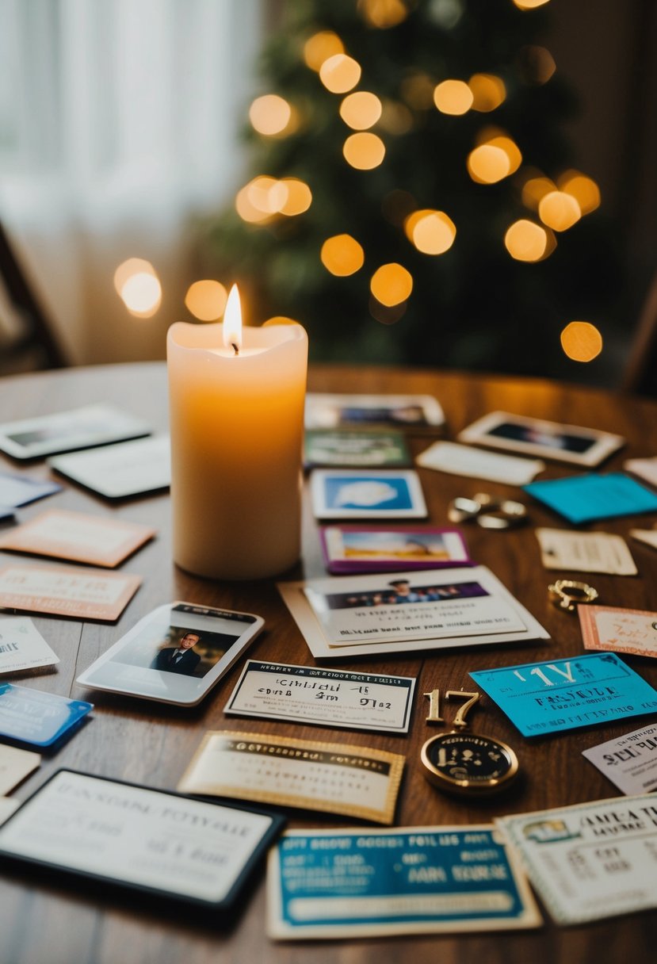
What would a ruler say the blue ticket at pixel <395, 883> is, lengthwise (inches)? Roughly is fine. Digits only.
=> 4
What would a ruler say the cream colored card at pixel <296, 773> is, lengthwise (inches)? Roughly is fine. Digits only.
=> 4
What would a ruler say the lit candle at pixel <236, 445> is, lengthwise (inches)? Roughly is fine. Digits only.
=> 6
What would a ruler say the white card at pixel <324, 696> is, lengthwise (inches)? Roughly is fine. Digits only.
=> 3
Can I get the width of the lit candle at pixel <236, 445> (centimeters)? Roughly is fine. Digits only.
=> 7
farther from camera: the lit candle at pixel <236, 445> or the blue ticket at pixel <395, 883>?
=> lit candle
